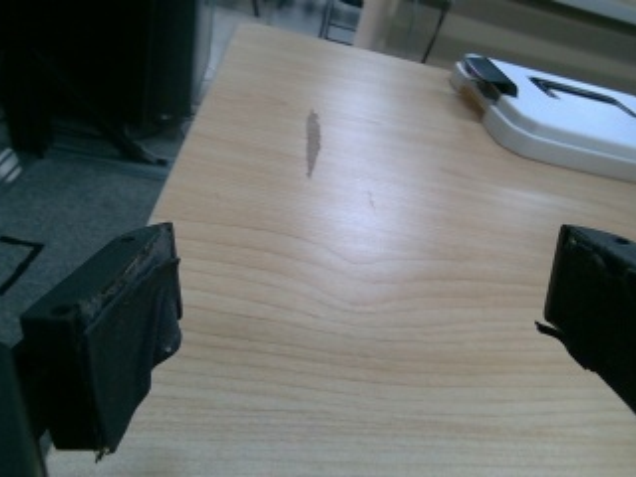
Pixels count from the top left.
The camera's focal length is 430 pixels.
Need the farther of point (x=501, y=255) and point (x=66, y=158) from the camera.

point (x=66, y=158)

Roughly how far is point (x=549, y=163) from point (x=165, y=48) in the actual scene? (in cm)

107.9

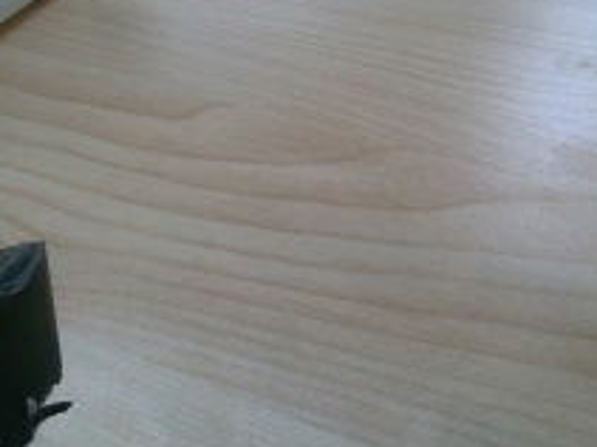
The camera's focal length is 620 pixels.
Roughly how far is point (x=403, y=32) from point (x=541, y=125) in the actual scene? (in cm)

6.4

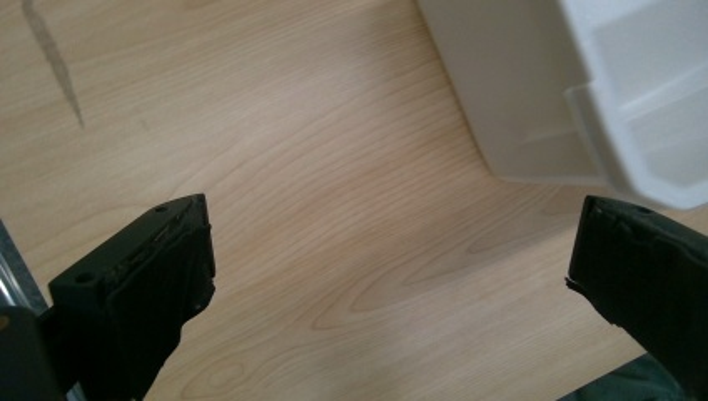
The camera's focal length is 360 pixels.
Roughly how far is point (x=313, y=329) from point (x=490, y=256) in the actual scene? (in cm)

12.9

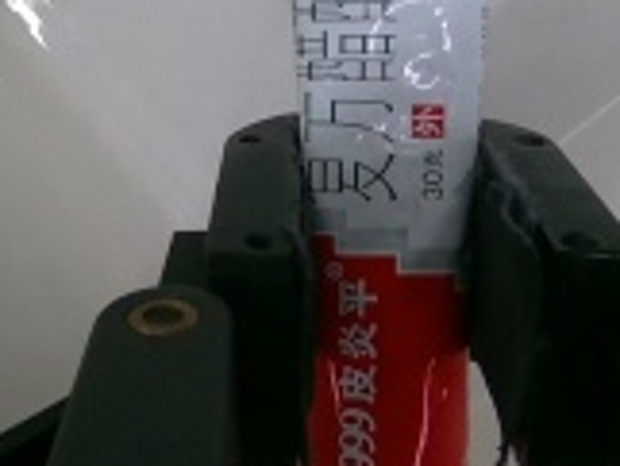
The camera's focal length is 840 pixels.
Roughly how far is point (x=71, y=182) from point (x=263, y=202) in the actual scene? (in cm)

9.4

